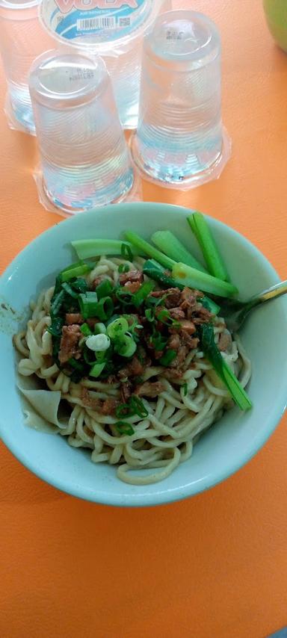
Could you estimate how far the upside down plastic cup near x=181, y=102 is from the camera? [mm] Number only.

442

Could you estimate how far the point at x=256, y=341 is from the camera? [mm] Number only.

379

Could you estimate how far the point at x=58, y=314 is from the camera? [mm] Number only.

380

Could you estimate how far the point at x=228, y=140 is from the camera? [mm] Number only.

488

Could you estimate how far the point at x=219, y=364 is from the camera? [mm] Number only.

371

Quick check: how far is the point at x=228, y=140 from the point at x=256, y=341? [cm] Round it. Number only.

16

